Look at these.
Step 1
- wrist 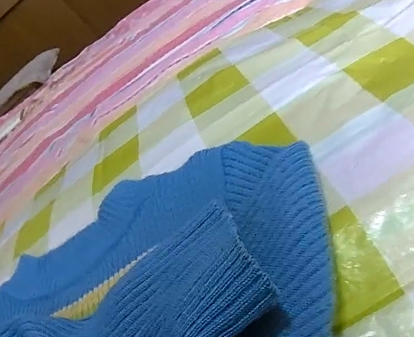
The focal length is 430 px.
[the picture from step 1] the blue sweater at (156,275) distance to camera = 16.4 centimetres
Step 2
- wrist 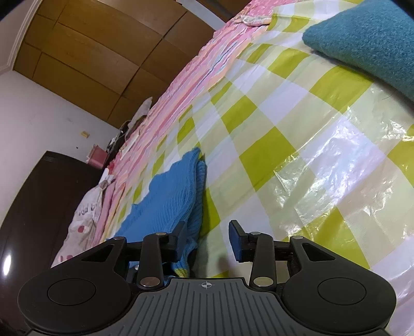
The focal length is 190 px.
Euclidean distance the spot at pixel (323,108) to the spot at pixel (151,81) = 220.1 centimetres
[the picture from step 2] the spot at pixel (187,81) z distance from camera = 70.1 centimetres
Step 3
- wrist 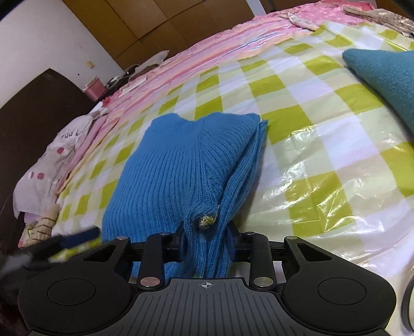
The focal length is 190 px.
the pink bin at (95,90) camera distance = 132.0 centimetres
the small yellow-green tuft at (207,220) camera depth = 11.5 centimetres
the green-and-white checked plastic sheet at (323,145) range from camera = 17.3 centimetres
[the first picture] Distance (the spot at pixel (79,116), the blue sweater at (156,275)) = 51.8 centimetres
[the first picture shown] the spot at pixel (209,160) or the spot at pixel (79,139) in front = the spot at pixel (209,160)
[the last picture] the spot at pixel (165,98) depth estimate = 50.2 centimetres
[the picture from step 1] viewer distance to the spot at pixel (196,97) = 38.1 centimetres
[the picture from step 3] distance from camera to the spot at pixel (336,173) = 15.2 centimetres
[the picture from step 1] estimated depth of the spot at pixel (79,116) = 63.6 centimetres
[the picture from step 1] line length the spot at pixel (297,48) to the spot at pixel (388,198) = 19.5 centimetres
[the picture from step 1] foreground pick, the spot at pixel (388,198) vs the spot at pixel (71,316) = the spot at pixel (388,198)
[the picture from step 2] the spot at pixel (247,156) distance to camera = 21.4 centimetres
